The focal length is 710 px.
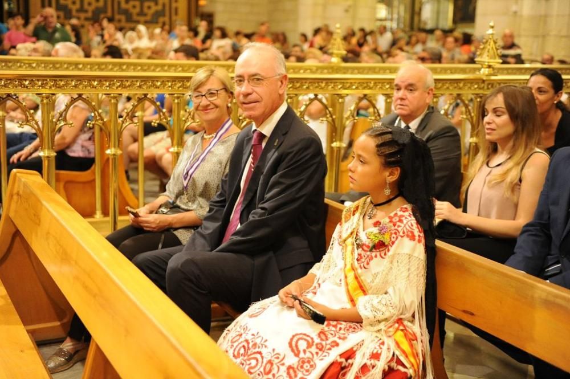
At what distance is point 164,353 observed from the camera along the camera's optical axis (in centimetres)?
162

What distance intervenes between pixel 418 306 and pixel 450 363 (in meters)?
1.10

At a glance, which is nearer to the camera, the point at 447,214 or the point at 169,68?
the point at 447,214

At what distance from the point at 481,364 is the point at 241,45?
10661 mm

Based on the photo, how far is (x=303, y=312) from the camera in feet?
7.97

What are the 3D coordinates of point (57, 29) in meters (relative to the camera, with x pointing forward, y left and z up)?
(12.43, 3.98, 2.80)

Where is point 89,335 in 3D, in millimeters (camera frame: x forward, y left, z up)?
(3355, 920, -688)

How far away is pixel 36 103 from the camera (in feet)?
21.1

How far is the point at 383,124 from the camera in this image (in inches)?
103

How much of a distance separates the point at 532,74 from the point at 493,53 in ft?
1.84

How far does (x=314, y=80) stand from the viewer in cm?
443

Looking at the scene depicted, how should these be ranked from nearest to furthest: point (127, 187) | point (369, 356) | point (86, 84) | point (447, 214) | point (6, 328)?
point (369, 356) < point (6, 328) < point (447, 214) < point (86, 84) < point (127, 187)

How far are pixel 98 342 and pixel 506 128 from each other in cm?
210

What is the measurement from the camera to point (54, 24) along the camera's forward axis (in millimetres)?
12484

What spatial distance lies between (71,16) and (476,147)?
13.8m

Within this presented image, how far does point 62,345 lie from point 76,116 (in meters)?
2.00

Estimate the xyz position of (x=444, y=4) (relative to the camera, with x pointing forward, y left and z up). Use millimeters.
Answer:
(20312, -4563, 5287)

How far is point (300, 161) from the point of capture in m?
2.95

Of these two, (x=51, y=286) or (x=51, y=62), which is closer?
(x=51, y=286)

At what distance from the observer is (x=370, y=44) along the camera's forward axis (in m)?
13.6

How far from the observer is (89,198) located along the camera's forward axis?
4.92 m

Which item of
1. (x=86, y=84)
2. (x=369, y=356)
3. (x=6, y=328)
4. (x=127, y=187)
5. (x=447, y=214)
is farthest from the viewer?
(x=127, y=187)

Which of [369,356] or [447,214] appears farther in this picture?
[447,214]
